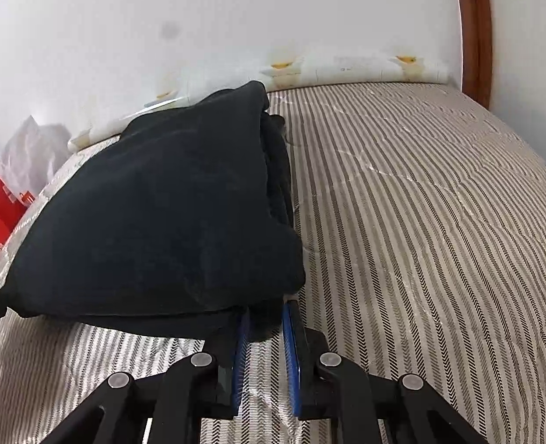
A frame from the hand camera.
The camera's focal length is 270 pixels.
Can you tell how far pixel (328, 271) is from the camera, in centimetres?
18.0 cm.

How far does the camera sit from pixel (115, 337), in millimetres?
164 mm.

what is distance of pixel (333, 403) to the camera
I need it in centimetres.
6.2 cm.

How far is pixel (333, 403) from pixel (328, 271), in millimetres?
121 mm.

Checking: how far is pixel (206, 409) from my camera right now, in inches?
2.4 in.

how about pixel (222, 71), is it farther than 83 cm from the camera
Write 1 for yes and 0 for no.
0

